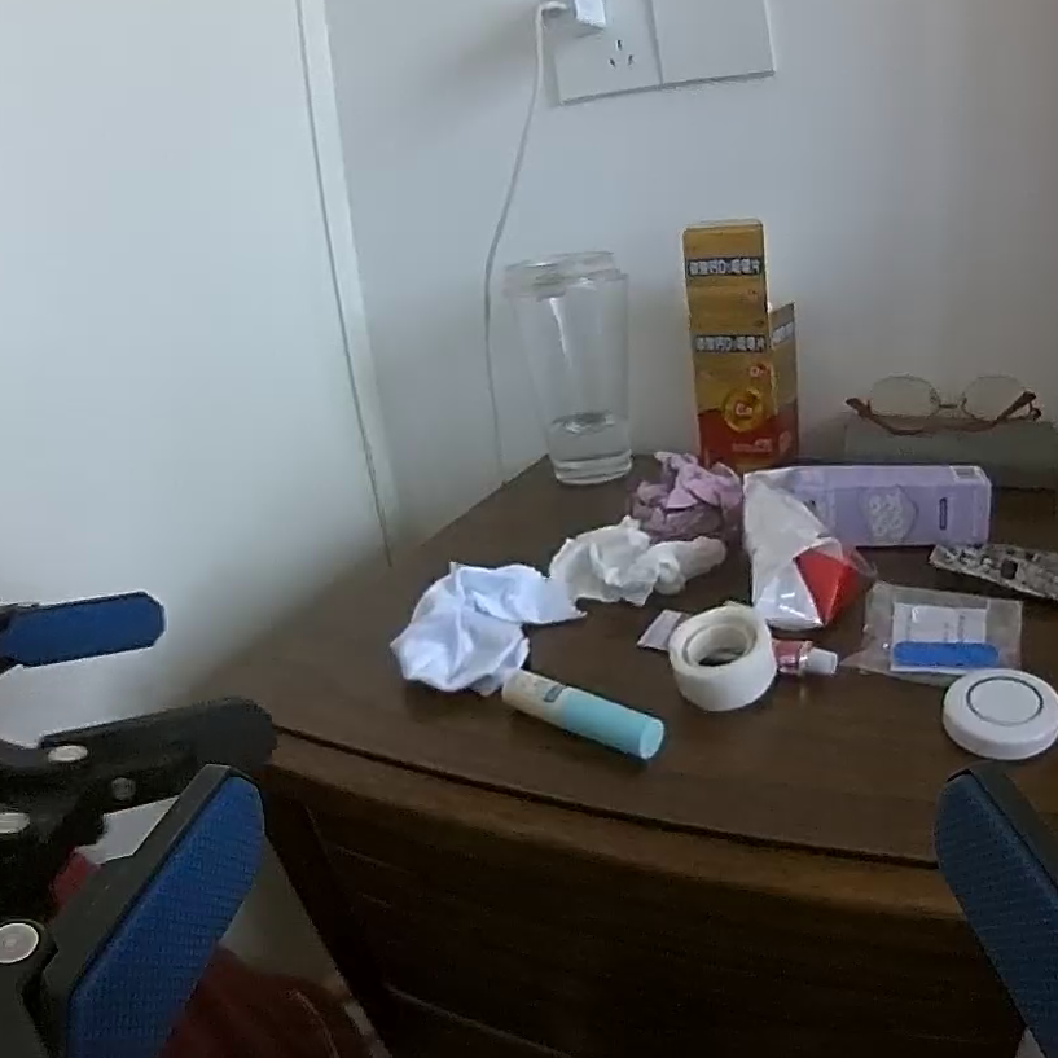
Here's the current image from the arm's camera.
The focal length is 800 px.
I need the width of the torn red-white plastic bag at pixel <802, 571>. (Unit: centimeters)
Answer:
Maybe 4.4 centimeters.
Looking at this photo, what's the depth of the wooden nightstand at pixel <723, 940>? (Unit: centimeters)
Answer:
About 26.9 centimeters.
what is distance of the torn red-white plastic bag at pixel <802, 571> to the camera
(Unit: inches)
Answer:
Its depth is about 14.4 inches.
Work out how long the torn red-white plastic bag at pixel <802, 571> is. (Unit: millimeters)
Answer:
close to 65 millimeters
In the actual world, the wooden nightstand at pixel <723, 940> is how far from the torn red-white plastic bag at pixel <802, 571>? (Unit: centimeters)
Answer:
Roughly 17.3 centimeters in a straight line.
